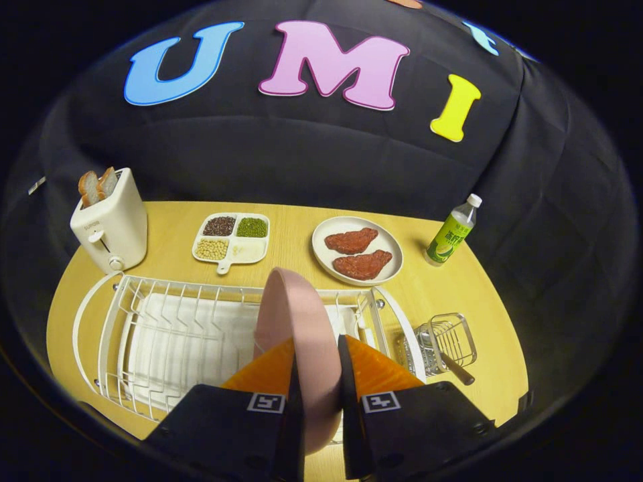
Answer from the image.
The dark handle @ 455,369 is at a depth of 7 inches.
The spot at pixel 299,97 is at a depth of 16 inches.
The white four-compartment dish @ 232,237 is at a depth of 17 inches.
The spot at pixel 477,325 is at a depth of 14 inches.
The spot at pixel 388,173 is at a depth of 25 inches.
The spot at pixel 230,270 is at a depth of 15 inches.
